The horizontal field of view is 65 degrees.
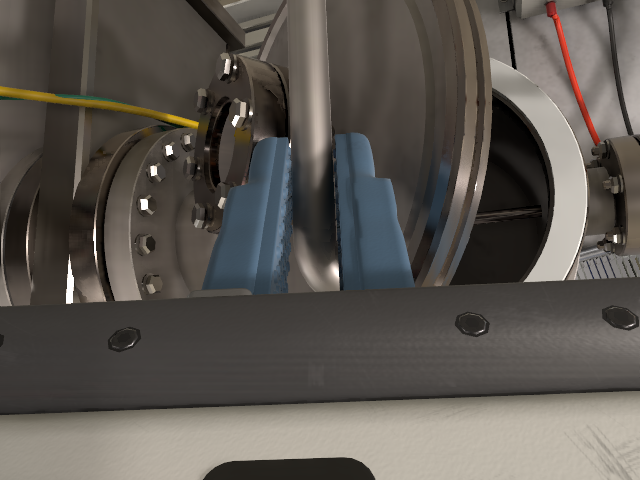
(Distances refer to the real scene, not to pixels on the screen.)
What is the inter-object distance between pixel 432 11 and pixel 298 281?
0.376 feet

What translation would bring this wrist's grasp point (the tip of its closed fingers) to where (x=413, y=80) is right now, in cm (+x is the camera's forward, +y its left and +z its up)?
(-0.5, -3.1, 2.5)

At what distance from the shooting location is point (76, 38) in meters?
0.347

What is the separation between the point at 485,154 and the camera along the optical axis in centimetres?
14.3

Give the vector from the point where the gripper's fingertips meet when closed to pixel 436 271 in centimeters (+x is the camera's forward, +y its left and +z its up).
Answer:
(-1.5, -3.6, -3.4)

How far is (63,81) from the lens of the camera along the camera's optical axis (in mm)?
343

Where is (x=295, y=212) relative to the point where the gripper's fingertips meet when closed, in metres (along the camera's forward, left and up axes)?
(-0.012, 0.005, -0.017)

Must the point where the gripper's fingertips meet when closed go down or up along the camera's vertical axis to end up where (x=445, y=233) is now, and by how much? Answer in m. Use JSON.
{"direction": "down", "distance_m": 0.023}

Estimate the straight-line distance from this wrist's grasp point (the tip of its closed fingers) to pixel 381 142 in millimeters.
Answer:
25

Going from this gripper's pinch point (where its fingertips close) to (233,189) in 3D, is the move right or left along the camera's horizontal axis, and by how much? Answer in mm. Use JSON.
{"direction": "left", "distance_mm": 21}

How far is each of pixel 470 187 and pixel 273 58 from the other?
0.151 m

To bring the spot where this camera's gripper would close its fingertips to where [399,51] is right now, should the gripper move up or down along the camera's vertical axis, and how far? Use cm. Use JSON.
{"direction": "up", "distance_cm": 3.7}

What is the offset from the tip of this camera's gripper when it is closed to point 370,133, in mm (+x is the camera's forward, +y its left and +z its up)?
(13, -20, 12)

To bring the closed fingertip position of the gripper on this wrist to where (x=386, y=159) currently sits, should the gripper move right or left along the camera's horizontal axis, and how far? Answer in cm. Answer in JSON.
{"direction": "right", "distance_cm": 2.4}

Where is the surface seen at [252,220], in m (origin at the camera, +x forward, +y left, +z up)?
(0.119, 0.016, 0.005)

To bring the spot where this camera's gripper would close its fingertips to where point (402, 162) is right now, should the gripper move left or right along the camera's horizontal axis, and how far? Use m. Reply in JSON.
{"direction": "right", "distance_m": 0.028}

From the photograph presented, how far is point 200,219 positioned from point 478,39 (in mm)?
119

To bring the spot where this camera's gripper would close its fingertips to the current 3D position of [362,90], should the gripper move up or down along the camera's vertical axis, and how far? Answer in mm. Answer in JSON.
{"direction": "up", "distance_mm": 29}

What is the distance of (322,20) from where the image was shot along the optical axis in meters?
0.163

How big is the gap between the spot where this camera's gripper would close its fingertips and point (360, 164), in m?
0.028
